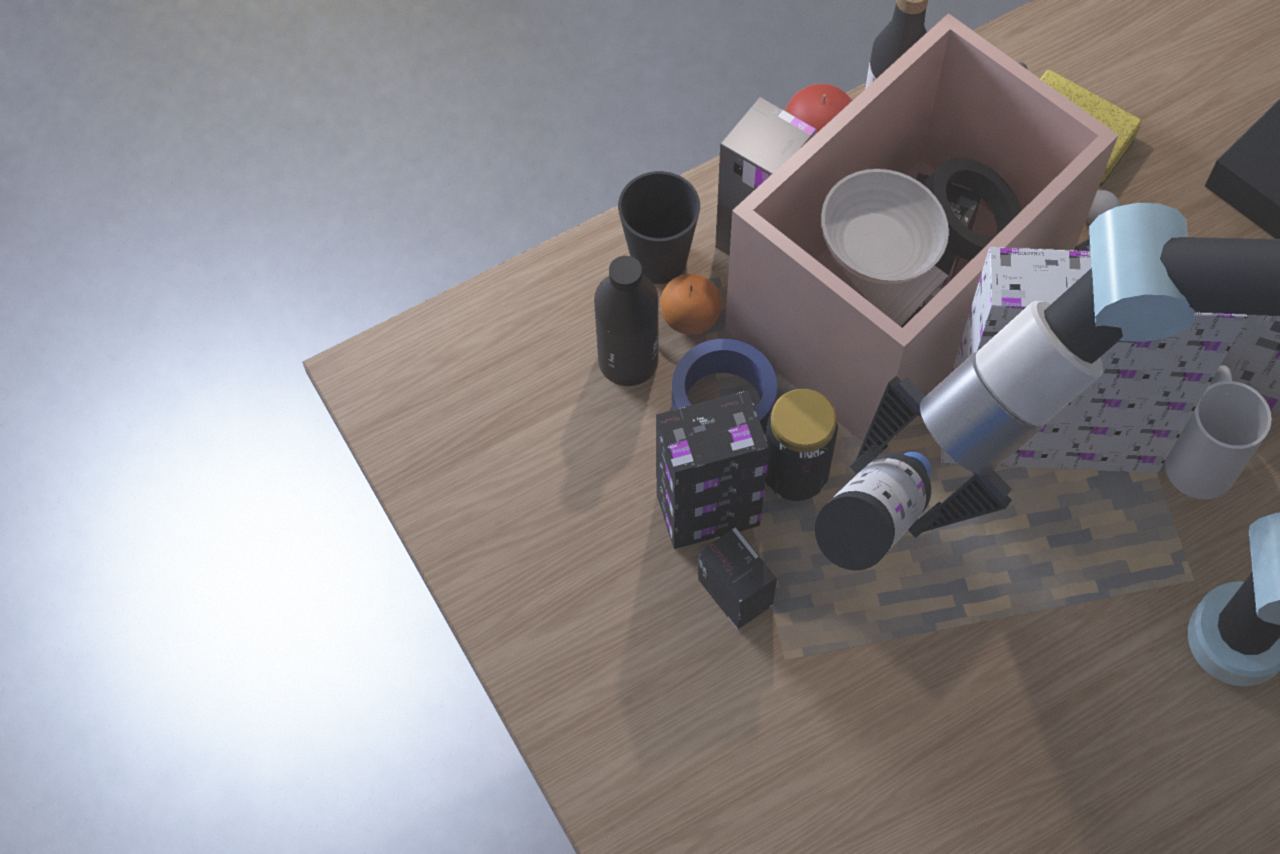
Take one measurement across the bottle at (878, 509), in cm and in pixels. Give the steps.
True span ≈ 5.6 cm
Edge pixels: (850, 481), (903, 534)
Apparent span = √((903 - 850)² + (534 - 481)²) = 75 px
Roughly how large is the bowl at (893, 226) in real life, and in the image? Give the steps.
True span ≈ 11.4 cm
Edge pixels: (822, 226), (947, 226)
Apparent span = 947 - 822 = 125 px
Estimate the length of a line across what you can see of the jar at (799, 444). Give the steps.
True span ≈ 6.1 cm
Edge pixels: (766, 438), (833, 451)
Apparent span = √((833 - 766)² + (451 - 438)²) = 68 px
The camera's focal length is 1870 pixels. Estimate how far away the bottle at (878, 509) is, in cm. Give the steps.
Distance from the camera = focal length × true span / apparent span = 1870 × 5.6 / 75 = 139.6 cm
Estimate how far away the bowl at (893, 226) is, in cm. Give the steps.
Distance from the camera = focal length × true span / apparent span = 1870 × 11.4 / 125 = 170.5 cm
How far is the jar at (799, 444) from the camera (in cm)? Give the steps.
Distance from the camera = focal length × true span / apparent span = 1870 × 6.1 / 68 = 167.8 cm
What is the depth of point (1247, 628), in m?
1.634
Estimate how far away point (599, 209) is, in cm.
304.3
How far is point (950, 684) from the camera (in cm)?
170.7
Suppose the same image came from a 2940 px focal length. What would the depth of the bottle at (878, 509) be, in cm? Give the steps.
Distance from the camera = focal length × true span / apparent span = 2940 × 5.6 / 75 = 219.5 cm
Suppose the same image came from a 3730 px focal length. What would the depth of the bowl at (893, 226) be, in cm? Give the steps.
Distance from the camera = focal length × true span / apparent span = 3730 × 11.4 / 125 = 340.2 cm
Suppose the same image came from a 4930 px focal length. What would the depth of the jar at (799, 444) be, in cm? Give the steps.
Distance from the camera = focal length × true span / apparent span = 4930 × 6.1 / 68 = 442.2 cm
